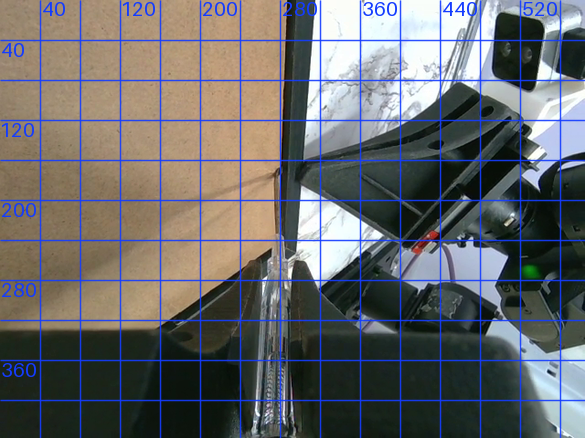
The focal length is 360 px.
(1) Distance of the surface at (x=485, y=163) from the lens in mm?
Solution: 210
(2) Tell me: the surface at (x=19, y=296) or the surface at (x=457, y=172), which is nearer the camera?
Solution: surface at (x=19, y=296)
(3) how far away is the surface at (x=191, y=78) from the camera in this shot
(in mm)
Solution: 136
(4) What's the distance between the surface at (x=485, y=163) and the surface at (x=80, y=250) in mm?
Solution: 211
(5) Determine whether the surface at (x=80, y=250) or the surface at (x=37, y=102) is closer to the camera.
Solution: surface at (x=37, y=102)
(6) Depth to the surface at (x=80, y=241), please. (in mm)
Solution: 128
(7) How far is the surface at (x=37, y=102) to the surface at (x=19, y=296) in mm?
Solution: 65
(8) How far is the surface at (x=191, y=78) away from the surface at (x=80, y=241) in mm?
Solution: 73
